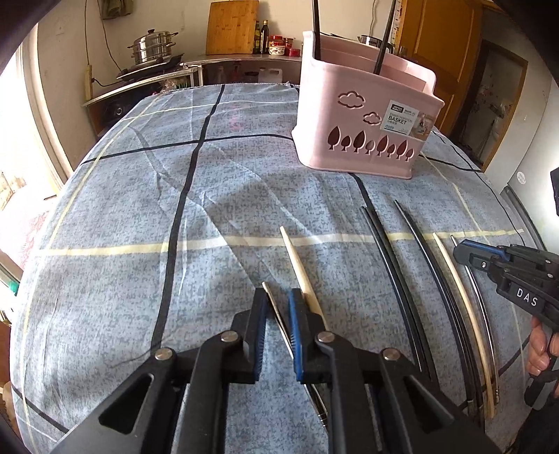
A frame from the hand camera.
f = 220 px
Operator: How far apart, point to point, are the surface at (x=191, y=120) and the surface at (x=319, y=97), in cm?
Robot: About 20.5cm, straight-line.
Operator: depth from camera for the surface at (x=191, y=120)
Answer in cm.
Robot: About 26.7cm from the camera.
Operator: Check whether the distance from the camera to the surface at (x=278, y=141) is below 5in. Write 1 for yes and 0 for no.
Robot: 0
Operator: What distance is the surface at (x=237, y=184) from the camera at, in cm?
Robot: The surface at (x=237, y=184) sits about 18.1cm away.
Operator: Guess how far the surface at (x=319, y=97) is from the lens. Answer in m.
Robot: Roughly 0.155m.
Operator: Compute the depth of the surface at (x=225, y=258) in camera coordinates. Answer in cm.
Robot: Estimated at 13.8cm.
